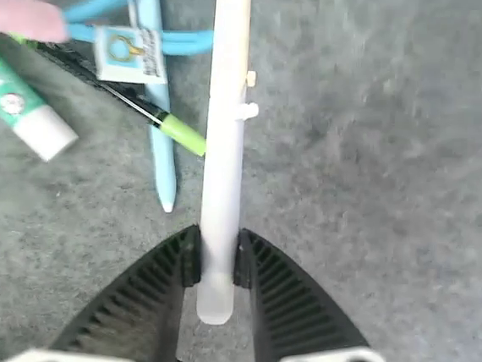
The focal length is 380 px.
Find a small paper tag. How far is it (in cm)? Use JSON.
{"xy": [128, 52], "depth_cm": 17.5}
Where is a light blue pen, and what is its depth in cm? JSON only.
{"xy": [145, 8], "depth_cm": 18.8}
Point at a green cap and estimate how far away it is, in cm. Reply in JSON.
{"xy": [172, 126], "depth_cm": 18.7}
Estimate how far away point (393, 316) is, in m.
0.245
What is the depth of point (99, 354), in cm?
7.5
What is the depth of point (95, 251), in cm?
21.8
